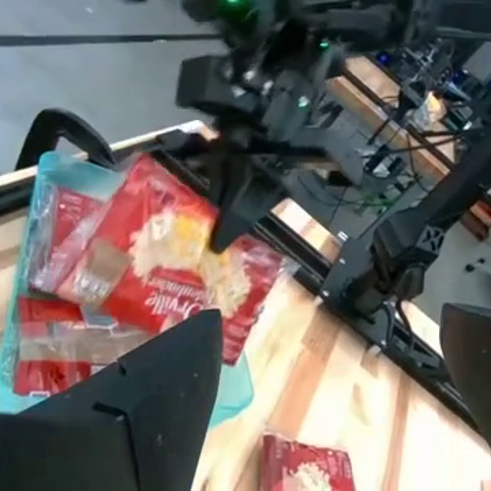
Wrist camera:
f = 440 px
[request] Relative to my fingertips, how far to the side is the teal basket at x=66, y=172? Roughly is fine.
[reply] Left: 22 centimeters.
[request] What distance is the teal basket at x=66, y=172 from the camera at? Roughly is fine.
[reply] 42 centimeters.
